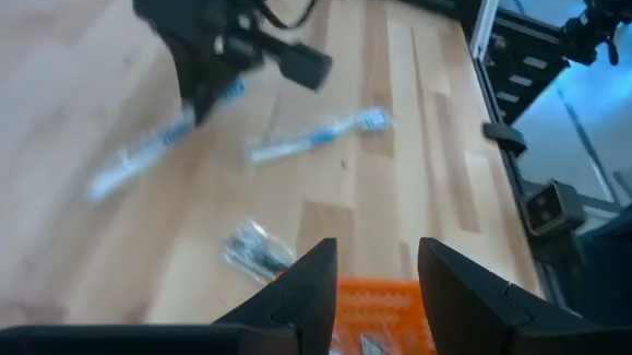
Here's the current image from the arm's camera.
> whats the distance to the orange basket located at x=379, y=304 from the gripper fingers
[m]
0.143
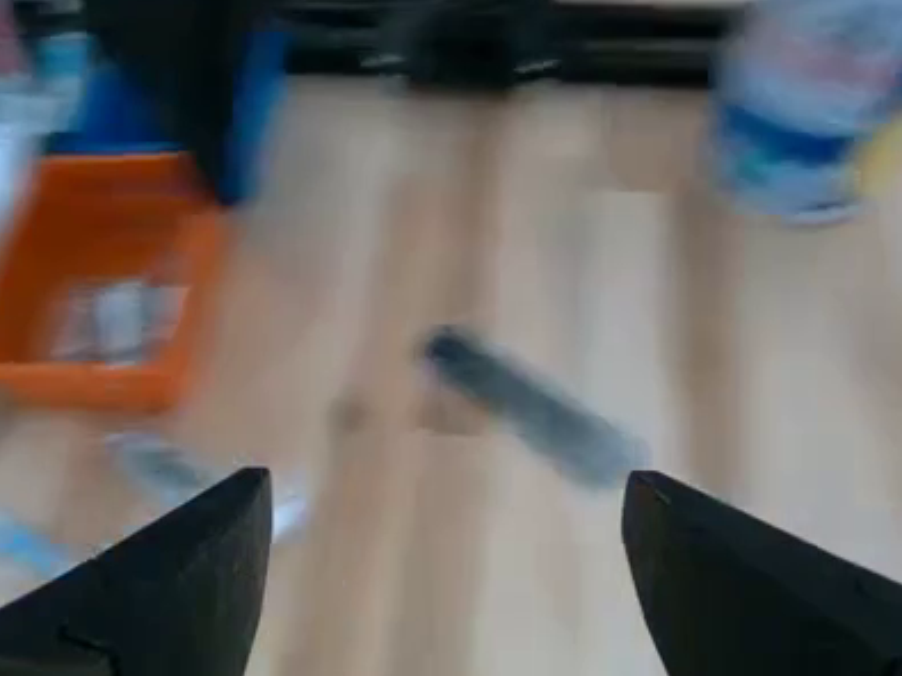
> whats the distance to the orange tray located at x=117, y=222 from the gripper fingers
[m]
0.410
